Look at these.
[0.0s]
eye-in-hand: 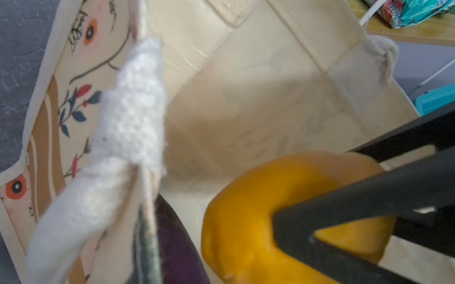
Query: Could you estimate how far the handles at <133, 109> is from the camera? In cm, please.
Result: approx. 6.8 cm
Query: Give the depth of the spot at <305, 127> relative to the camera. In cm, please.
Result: approx. 24.0 cm
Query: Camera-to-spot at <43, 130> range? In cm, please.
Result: approx. 17.4 cm
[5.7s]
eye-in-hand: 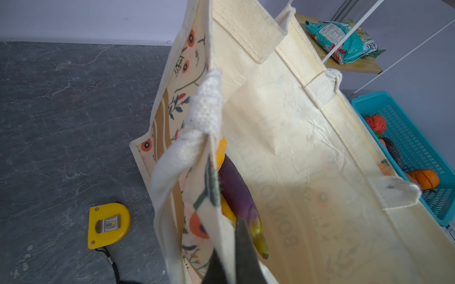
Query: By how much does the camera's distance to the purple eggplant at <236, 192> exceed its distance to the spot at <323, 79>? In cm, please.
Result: approx. 5.3 cm
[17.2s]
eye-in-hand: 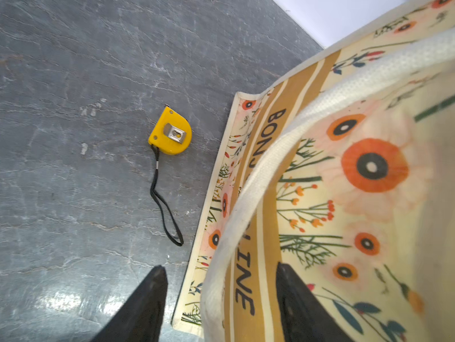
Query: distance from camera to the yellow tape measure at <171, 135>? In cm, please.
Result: approx. 27.4 cm
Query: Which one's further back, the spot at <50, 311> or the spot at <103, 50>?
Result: the spot at <103, 50>
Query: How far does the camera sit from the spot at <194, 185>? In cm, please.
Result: approx. 30.9 cm
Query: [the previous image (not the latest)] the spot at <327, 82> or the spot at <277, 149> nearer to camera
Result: the spot at <327, 82>
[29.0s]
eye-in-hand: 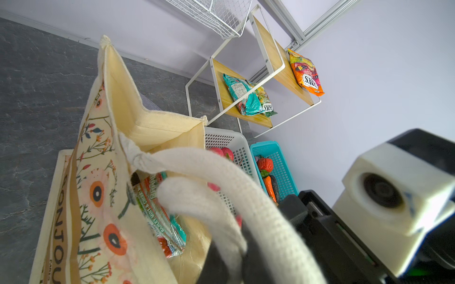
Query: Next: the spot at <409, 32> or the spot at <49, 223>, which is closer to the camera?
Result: the spot at <49, 223>
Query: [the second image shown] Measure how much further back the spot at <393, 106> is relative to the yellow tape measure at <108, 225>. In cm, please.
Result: approx. 32.0 cm
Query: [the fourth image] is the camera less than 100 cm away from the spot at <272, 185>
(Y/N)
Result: Y
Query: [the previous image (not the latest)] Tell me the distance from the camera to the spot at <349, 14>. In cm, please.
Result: approx. 50.1 cm
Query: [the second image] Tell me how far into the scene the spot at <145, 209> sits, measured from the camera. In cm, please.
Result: approx. 29.4 cm
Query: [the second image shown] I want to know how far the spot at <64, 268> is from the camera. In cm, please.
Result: approx. 23.4 cm
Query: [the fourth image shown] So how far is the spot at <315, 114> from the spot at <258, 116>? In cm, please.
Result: approx. 28.6 cm
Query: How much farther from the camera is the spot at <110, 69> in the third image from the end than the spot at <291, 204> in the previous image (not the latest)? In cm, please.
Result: 23.5 cm
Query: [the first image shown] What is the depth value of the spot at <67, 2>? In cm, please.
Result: approx. 14.4 cm
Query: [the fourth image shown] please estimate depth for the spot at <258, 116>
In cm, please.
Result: approx. 62.4 cm
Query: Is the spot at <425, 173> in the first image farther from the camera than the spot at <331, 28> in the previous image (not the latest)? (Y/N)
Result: N
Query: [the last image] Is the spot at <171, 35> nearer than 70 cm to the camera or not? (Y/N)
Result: Y
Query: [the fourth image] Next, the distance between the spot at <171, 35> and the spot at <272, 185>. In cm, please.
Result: approx. 68.7 cm
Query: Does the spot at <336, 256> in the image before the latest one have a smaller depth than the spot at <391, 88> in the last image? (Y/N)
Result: Y
